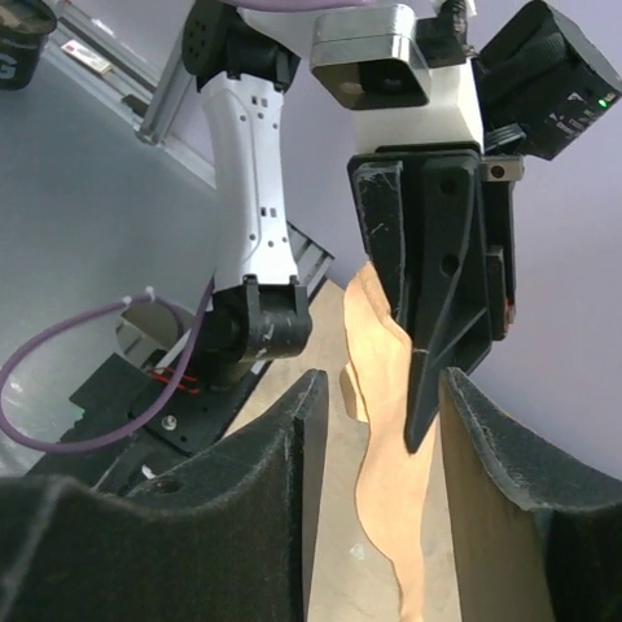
Compared with the fingertips, the tan paper at (391, 486) sits off to the side by 0.3 centimetres right.
Looking through the camera, the tan paper at (391, 486) is about 21.6 centimetres away.
